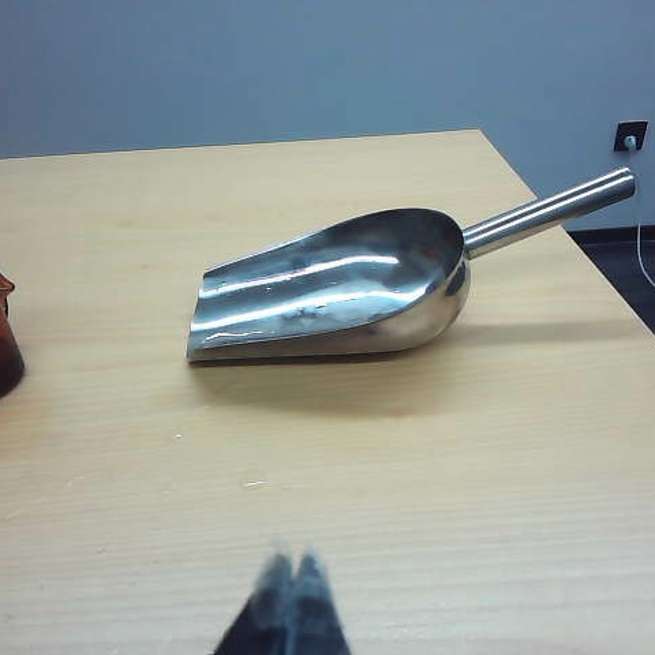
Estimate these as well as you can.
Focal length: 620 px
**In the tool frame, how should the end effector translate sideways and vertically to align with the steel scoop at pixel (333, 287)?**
Move 0.4 in left and 3.8 in down.

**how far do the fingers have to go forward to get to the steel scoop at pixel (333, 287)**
Around 10.8 in forward.

